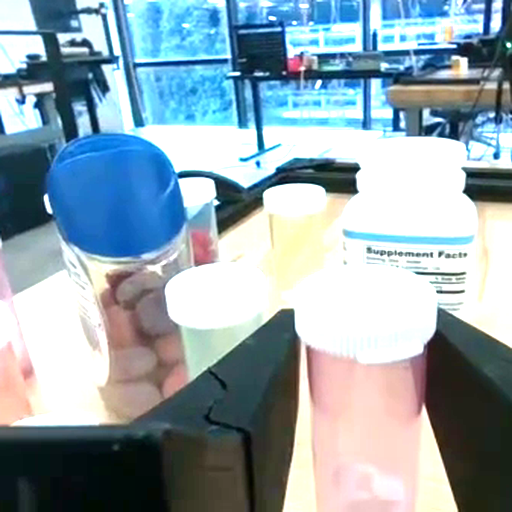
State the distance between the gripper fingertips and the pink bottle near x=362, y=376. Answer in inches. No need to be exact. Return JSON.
{"result_in": 1}

